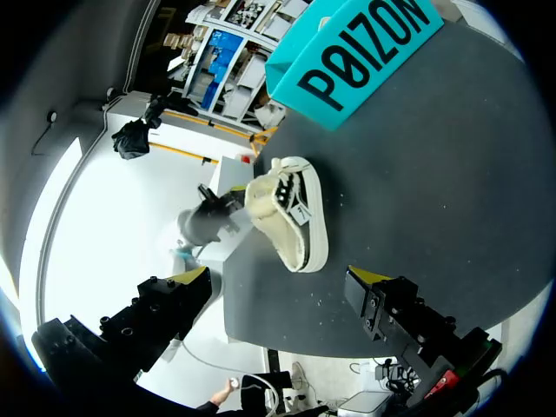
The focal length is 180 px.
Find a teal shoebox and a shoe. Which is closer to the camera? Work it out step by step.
Teal shoebox: at (348, 58), depth ≈ 21.4 cm
Shoe: at (284, 197), depth ≈ 29.9 cm
Comparison: 21.4 < 29.9
Closer to the camera: teal shoebox
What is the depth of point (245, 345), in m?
1.334
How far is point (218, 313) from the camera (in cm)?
136.7
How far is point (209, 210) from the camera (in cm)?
37.5
